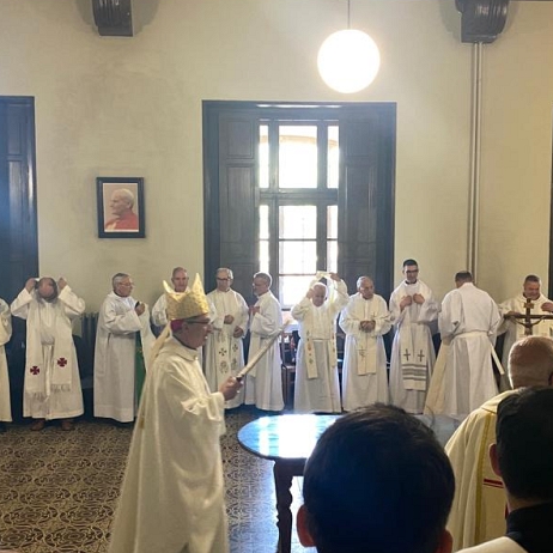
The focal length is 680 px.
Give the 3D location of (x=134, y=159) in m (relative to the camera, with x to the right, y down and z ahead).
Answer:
(-1.70, -1.40, 8.18)

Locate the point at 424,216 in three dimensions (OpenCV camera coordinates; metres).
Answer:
(1.84, -0.75, 8.45)

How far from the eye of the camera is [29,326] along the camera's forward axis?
731 cm

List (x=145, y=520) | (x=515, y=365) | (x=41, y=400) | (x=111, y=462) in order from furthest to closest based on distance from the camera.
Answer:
1. (x=41, y=400)
2. (x=111, y=462)
3. (x=145, y=520)
4. (x=515, y=365)

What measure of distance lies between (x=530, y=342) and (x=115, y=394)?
18.8 feet

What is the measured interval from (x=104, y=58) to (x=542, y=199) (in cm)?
562

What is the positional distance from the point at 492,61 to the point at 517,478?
8.02 meters

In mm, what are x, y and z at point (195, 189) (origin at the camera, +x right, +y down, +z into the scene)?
(-982, -1051, 8270)

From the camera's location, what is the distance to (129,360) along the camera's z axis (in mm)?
7502

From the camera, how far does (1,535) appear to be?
427 cm

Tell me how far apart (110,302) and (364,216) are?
3325 millimetres

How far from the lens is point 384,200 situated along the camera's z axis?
28.2 feet

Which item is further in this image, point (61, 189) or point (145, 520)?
point (61, 189)

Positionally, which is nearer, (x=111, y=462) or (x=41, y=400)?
(x=111, y=462)

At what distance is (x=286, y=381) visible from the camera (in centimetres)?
814

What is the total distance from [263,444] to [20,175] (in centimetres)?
586

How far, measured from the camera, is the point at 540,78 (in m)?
8.46

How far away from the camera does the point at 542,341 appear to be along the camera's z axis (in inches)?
97.5

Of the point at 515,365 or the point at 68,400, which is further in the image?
the point at 68,400

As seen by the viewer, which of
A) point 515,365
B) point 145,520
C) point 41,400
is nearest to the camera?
point 515,365

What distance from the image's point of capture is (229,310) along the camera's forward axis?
785cm

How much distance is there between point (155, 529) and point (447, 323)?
5.09m

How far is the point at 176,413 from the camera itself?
3.09 metres
